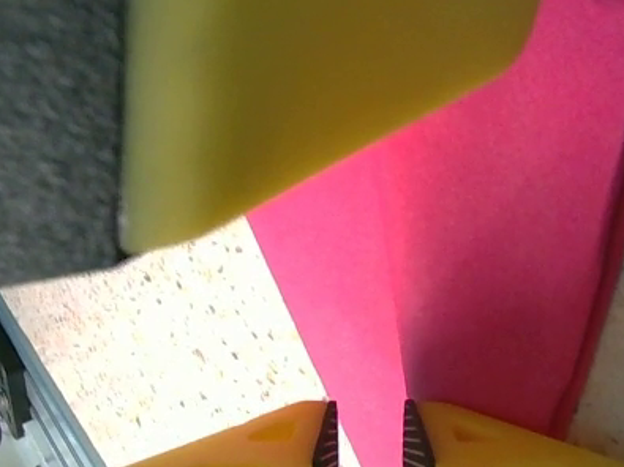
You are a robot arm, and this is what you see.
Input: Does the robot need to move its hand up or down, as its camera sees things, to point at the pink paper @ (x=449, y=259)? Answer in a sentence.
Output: Head up to aim at the pink paper @ (x=449, y=259).
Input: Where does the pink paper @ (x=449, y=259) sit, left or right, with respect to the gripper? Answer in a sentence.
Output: For the pink paper @ (x=449, y=259), it's right.
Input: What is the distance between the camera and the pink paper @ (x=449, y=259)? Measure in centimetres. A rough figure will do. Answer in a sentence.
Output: The camera is 9 cm from the pink paper @ (x=449, y=259).
